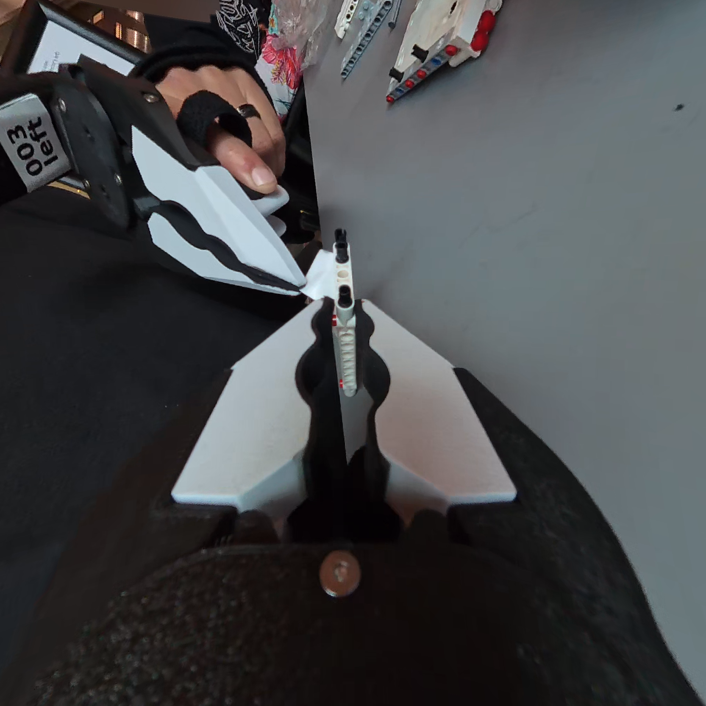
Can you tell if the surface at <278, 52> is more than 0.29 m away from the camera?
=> Yep
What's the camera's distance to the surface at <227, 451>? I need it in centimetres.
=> Approximately 7.3 cm
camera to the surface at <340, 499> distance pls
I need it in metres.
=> Approximately 0.227 m
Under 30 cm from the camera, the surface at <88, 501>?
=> Yep
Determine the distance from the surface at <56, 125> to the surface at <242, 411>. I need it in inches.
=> Approximately 8.1 in
